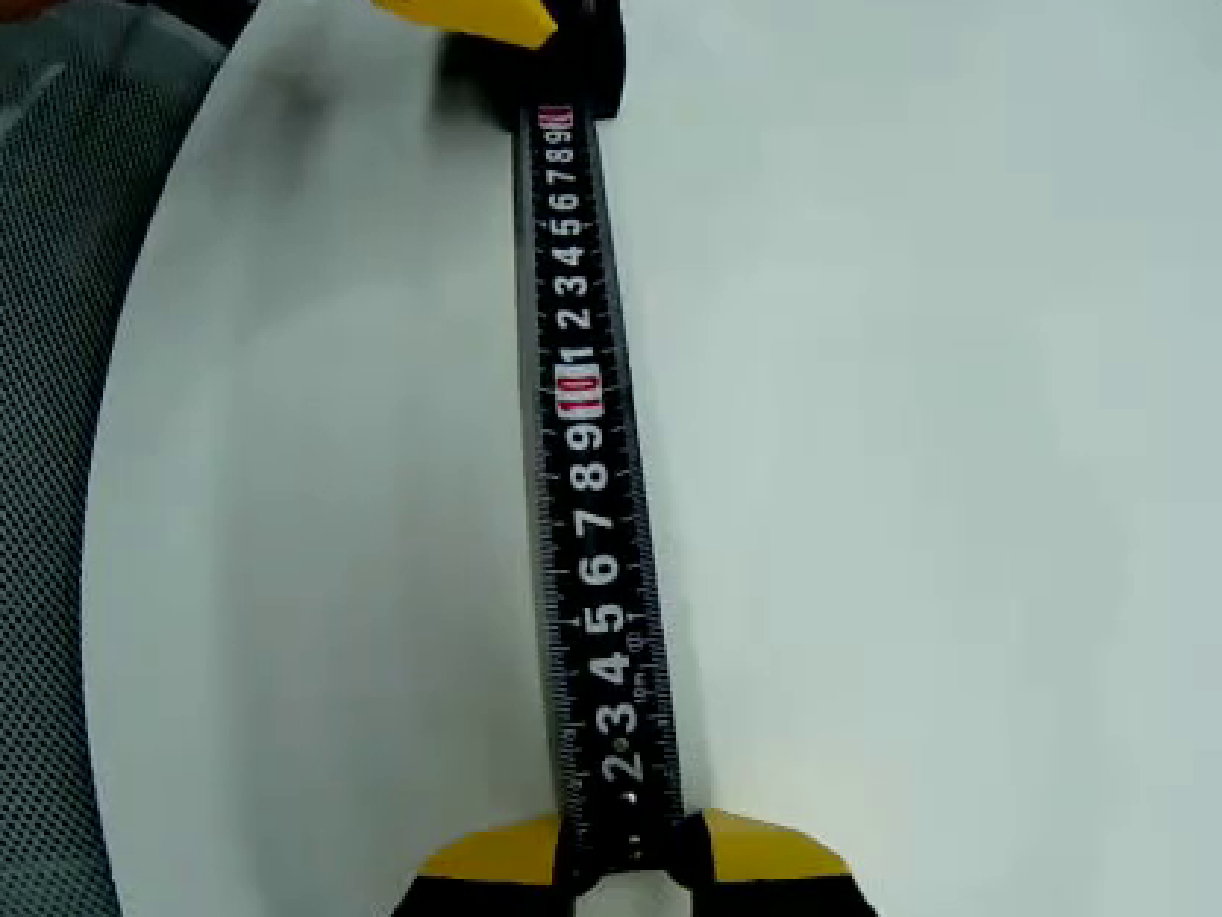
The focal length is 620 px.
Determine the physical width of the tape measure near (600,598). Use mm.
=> 22 millimetres
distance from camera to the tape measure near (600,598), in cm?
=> 12.0 centimetres
